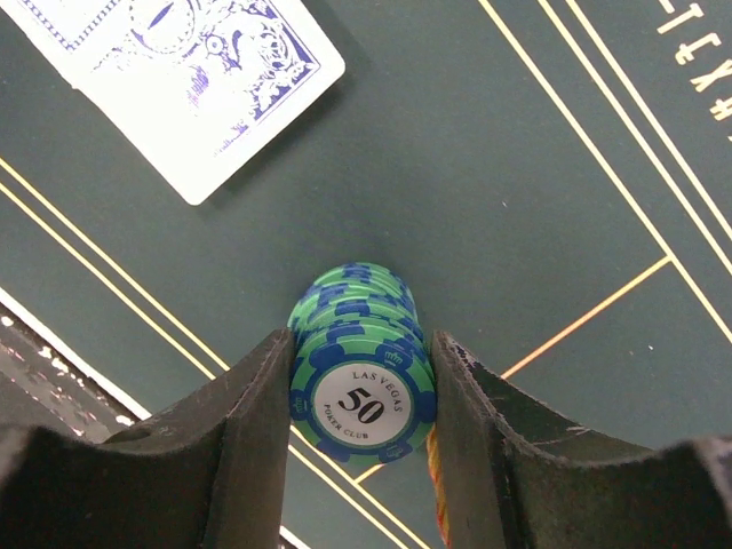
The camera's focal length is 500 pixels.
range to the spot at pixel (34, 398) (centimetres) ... 19.9
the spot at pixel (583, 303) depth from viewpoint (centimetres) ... 17.9
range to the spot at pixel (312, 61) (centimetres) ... 14.0
